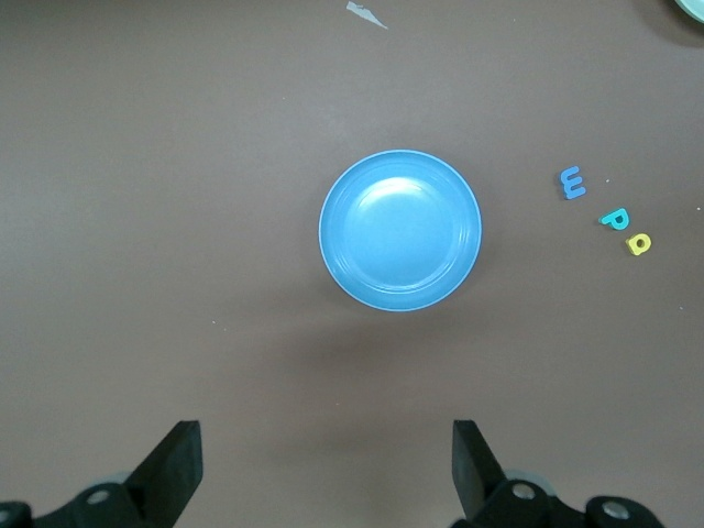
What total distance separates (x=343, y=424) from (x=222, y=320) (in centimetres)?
21.9

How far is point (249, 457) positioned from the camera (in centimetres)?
60.6

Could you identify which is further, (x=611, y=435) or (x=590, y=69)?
(x=611, y=435)

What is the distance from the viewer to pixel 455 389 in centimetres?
57.9

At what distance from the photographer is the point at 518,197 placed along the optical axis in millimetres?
533

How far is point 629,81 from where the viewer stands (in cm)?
50.5

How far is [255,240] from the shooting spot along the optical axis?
55.0cm

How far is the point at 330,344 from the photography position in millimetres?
573

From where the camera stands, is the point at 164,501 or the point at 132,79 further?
the point at 132,79

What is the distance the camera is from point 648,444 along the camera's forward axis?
587 mm

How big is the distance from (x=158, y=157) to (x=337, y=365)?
35.3cm

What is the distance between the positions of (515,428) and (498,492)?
541 mm

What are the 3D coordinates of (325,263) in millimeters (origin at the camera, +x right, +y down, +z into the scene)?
(-39, -7, 553)

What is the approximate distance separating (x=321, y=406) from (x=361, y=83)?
16.73 inches

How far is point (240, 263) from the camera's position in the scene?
0.556 metres

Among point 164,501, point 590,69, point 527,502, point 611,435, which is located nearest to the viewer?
point 527,502

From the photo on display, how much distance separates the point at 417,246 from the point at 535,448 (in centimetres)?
33.2

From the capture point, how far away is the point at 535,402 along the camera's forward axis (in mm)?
580

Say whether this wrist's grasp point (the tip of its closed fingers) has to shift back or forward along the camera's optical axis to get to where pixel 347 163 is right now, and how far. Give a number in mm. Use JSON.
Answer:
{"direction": "forward", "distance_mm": 366}

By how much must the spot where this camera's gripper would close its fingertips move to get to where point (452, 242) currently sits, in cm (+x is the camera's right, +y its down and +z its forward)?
(13.2, -9.5, 37.2)

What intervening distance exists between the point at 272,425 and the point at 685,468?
1.906ft

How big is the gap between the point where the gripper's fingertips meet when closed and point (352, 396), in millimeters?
435

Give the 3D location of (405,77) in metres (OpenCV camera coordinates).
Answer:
(0.060, -0.230, 0.510)

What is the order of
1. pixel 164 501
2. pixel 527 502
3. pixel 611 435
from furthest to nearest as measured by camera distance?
pixel 611 435 > pixel 164 501 > pixel 527 502

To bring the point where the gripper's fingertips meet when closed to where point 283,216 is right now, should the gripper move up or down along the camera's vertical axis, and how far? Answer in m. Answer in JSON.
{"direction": "up", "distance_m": 0.129}

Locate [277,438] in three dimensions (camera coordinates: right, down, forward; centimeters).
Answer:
(-11.0, 23.9, 59.9)

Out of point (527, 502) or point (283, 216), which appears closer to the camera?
point (527, 502)
